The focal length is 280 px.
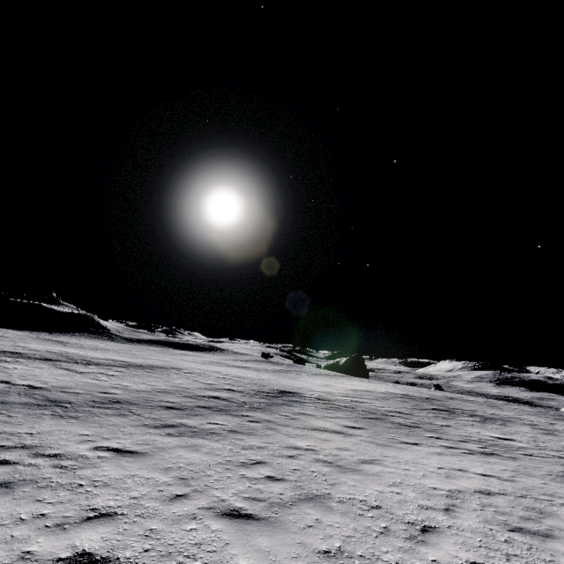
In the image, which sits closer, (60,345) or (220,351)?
(60,345)

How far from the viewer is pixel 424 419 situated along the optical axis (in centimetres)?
1900

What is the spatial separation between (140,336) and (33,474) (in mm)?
79745

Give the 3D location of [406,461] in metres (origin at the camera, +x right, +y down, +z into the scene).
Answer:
(4.26, 6.13, 9.63)

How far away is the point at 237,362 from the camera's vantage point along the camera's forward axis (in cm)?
5116

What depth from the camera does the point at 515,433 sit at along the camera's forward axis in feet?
61.6

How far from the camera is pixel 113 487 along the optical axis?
549cm

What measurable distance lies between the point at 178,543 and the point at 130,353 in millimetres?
39804

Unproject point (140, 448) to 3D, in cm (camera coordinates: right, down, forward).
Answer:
(-385, 455, 768)

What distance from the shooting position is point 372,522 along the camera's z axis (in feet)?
17.7

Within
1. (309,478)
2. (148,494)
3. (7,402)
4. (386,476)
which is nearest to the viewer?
(148,494)

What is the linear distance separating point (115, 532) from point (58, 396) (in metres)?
10.9

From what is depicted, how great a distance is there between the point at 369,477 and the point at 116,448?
271 inches

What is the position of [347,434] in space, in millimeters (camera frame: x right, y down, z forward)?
(2901, 6717, 12461)

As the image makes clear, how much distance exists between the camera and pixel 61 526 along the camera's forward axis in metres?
4.20

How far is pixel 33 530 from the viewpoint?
4.04 meters

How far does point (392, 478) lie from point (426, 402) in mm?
26138

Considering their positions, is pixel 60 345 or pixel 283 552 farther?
pixel 60 345

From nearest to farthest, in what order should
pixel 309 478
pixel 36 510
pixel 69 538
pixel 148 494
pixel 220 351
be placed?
pixel 69 538, pixel 36 510, pixel 148 494, pixel 309 478, pixel 220 351

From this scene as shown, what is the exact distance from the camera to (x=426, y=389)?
150ft

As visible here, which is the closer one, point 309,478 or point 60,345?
point 309,478

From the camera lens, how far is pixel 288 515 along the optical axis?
5.25m

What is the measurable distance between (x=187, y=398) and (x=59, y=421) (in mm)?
6826
